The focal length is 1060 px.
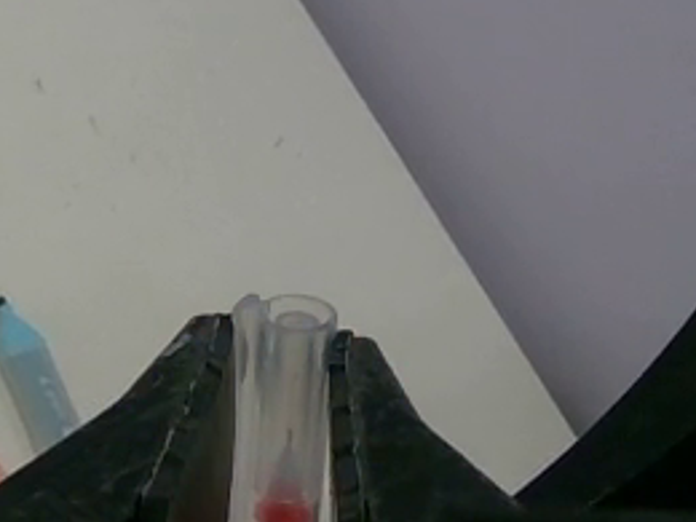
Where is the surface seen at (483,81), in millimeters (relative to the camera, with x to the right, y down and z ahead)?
(102, -136, 794)

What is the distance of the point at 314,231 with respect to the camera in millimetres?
678

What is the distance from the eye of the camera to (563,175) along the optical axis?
778 mm

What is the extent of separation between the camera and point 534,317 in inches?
32.23

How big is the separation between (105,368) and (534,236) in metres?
0.396

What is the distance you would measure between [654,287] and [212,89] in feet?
1.128

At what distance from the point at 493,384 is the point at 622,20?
267mm

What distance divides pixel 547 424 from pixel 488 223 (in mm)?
163

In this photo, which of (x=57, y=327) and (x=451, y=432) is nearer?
(x=57, y=327)

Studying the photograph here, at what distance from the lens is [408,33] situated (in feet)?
2.684

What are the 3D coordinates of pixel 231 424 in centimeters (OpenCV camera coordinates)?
(-1.5, 2.0, 13.2)

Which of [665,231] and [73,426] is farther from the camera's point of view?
[665,231]

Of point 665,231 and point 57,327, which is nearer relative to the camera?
point 57,327

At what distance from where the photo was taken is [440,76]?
812mm

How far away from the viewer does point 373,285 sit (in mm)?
693

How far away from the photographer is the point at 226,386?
125 mm

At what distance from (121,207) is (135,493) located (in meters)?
0.499

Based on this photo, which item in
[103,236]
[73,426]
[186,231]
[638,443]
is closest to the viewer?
[638,443]

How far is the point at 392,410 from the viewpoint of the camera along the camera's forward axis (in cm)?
11.0

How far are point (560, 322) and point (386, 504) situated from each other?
74.0 cm

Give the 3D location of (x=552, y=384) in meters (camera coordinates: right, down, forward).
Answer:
(0.158, 0.095, 0.822)

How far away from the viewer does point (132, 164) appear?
1.954ft

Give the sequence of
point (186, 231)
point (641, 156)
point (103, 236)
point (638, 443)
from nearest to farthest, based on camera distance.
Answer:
point (638, 443), point (103, 236), point (186, 231), point (641, 156)
